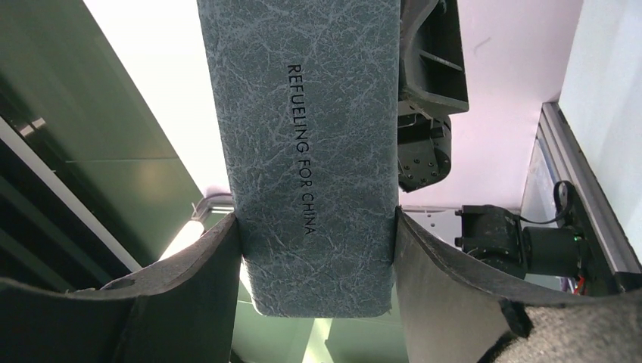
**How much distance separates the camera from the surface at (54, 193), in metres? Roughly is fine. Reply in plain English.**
The estimated depth of the surface at (54, 193) from the camera is 1.54 metres.

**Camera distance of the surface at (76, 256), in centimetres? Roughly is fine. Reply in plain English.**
The distance from the camera to the surface at (76, 256) is 164 centimetres.

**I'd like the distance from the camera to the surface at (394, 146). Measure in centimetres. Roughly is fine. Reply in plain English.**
Along the camera's viewing axis, the surface at (394, 146) is 12 centimetres out.

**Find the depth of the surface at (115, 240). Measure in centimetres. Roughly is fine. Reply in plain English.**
The surface at (115, 240) lies at roughly 178 centimetres from the camera.

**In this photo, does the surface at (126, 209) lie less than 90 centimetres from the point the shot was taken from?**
no

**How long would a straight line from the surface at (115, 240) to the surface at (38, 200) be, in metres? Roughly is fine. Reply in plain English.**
Measured in 3D, the distance from the surface at (115, 240) to the surface at (38, 200) is 0.41 metres.

